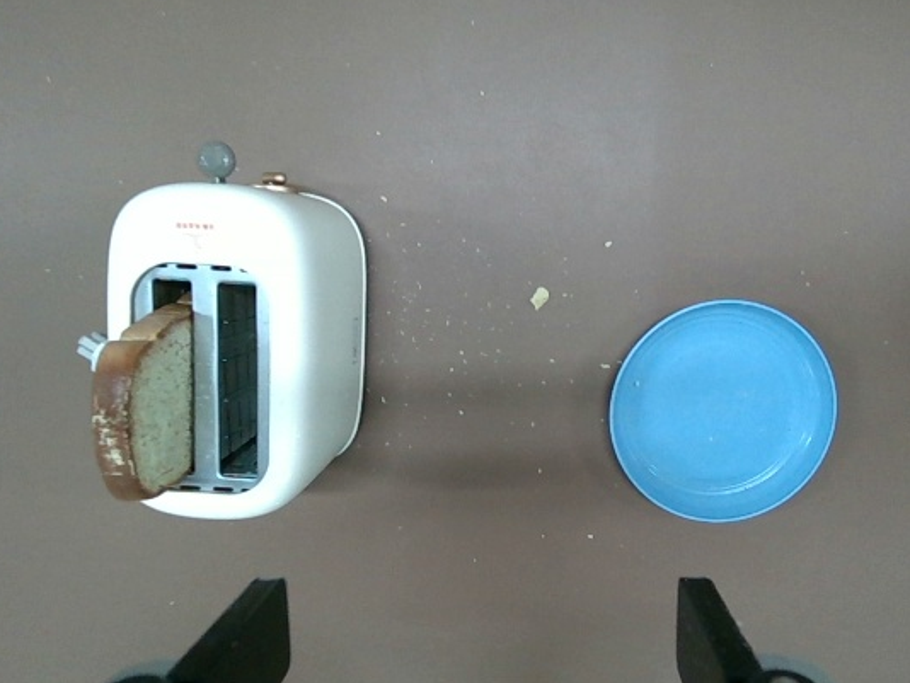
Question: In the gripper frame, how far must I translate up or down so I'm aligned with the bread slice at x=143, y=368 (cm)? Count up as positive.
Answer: 3.0

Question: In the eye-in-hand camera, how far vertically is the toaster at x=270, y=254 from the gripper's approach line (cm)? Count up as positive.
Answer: 9.5

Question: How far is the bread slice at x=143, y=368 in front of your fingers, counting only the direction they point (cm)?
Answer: 20.5

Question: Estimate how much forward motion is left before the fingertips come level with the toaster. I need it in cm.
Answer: 25.5

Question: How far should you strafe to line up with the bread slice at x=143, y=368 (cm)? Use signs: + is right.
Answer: -20.4

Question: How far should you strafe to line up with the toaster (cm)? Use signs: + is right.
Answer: -15.0

